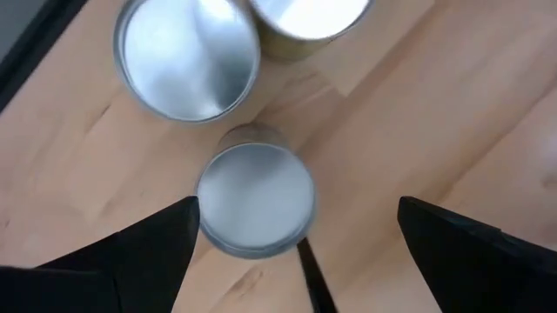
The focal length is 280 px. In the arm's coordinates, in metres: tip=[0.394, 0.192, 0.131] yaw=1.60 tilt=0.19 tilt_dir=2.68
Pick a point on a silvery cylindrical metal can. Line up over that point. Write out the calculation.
Silvery cylindrical metal can: at (256, 187)
Where the gripper would land: (290, 179)
Offset right in the image ~ -0.018 m
Offset up in the image ~ -0.003 m
Image right, in the arm's axes = (cos(yaw), sin(yaw)) = (cos(1.60), sin(1.60)) = (-0.029, 1.000)
Image up, in the arm's axes = (-sin(yaw), cos(yaw)) = (-1.000, -0.029)
Move = offset right * image right + offset up * image up = -0.018 * (-0.029, 1.000) + (-0.003) * (-1.000, -0.029) = (0.004, -0.018) m
New position = tip + move = (0.394, 0.192) + (0.004, -0.018) = (0.398, 0.174) m
Distance to move = sqrt(0.004**2 + (-0.018)**2) = 0.018 m
Lined up to begin with (within 0.02 m)? 0.018 < 0.02, so yes
